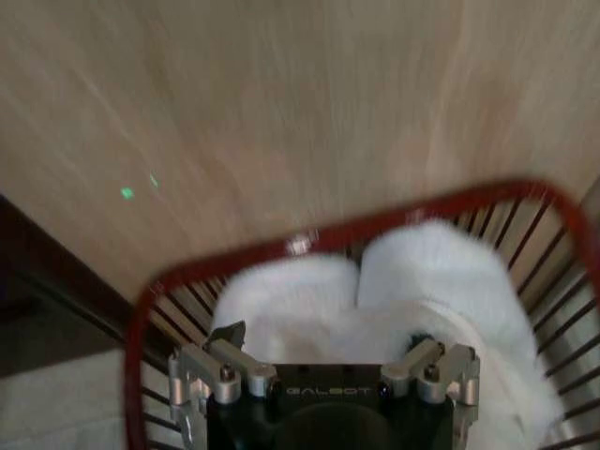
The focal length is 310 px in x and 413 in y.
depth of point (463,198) 30.5 centimetres
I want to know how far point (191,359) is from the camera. 14.4 centimetres
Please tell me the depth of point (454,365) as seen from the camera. 14.4 centimetres
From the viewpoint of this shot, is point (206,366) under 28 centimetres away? yep
